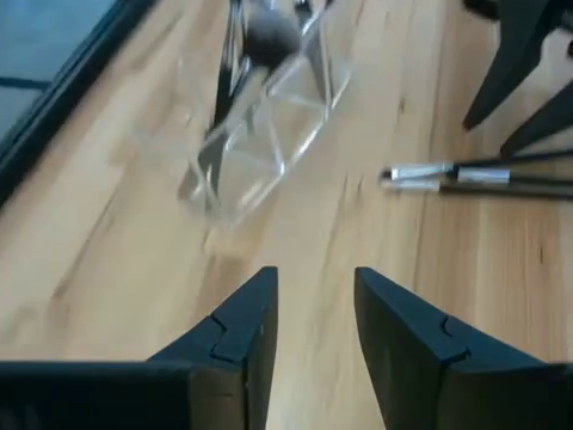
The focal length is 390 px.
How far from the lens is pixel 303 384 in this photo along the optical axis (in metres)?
0.205

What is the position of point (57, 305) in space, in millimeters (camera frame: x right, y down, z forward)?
(-155, 61, 258)

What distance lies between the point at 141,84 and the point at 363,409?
1.107 feet

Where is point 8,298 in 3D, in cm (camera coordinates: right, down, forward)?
(-19.6, 5.8, 26.8)

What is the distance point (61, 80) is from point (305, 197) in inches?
10.93

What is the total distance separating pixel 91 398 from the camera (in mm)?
36

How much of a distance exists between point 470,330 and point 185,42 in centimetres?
40.5

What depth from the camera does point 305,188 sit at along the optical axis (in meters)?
0.273

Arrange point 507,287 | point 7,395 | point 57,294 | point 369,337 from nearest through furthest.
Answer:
point 7,395
point 369,337
point 507,287
point 57,294

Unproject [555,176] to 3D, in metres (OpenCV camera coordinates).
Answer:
(0.170, -0.025, 0.244)

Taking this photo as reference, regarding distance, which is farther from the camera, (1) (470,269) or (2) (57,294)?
(2) (57,294)

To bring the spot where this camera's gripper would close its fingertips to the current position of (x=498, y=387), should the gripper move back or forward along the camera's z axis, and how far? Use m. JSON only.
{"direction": "back", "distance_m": 0.063}

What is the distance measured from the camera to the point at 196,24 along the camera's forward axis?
1.345ft

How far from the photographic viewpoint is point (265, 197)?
10.82 inches

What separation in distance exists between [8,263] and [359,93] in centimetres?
30.0

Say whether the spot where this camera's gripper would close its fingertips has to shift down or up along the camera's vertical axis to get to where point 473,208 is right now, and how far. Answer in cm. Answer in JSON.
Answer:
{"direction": "up", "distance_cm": 2.4}

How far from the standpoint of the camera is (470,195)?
0.248 metres

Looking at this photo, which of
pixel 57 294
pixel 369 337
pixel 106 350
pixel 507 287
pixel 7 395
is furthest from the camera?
pixel 57 294

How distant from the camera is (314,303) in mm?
228

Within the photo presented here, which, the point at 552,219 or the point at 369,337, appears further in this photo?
the point at 552,219

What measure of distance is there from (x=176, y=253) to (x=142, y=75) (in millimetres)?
211

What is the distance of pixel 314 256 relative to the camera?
244 mm

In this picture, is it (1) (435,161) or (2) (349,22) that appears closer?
(1) (435,161)

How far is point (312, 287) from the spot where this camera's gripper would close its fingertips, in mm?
126

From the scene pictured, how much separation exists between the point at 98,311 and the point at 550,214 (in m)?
0.289

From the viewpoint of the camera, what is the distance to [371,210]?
10.00 inches

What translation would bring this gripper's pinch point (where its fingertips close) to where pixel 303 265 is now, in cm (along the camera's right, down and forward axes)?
(0.2, 1.2, 13.3)
